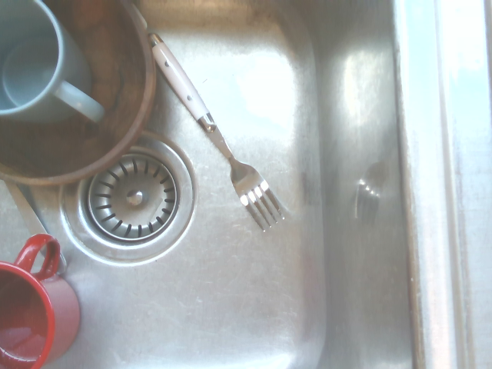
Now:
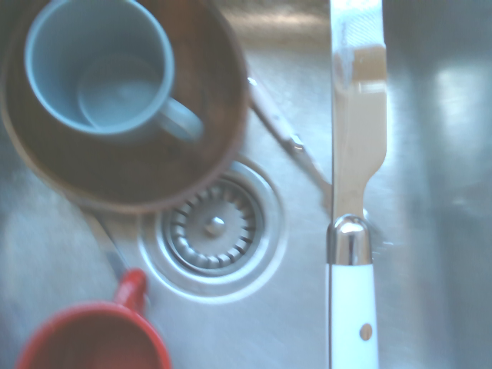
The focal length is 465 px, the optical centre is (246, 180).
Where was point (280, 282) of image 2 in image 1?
[187, 250]
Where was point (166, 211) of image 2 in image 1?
[88, 182]
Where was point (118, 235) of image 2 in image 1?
[41, 204]
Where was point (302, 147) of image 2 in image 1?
[212, 127]
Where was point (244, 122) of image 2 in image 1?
[144, 103]
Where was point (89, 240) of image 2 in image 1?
[15, 207]
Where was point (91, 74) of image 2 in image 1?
[15, 56]
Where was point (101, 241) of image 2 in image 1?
[25, 209]
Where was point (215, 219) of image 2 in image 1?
[136, 191]
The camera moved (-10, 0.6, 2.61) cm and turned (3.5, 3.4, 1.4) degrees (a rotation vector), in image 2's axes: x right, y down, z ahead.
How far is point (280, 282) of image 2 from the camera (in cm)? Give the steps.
In image 1: (187, 250)
Lens distortion: small
With the camera's turn undone = (187, 250) rotated by (-3.5, -3.4, -1.4) degrees = (160, 282)
Parallax in x = 160 - 280 = -120 px
Pixels from centre = 160 - 246 = -86 px
Depth = (focal length · move right - pixels from centre · move ahead) / parallax = (465 · (-10) - (-86) · 2.61) / (-120) = (-4650 - (-224.46)) / (-120) = -4425.54 / (-120) = 36.9 cm
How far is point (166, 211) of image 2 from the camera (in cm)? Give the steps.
In image 1: (88, 182)
Lens distortion: small
With the camera's turn undone = (88, 182) rotated by (-3.5, -3.4, -1.4) degrees = (57, 215)
Parallax in x = 57 - 166 = -109 px
Pixels from centre = 57 - 246 = -189 px
Depth = (focal length · move right - pixels from centre · move ahead) / parallax = (465 · (-10) - (-189) · 2.61) / (-109) = (-4650 - (-493.29)) / (-109) = -4156.71 / (-109) = 38.1 cm
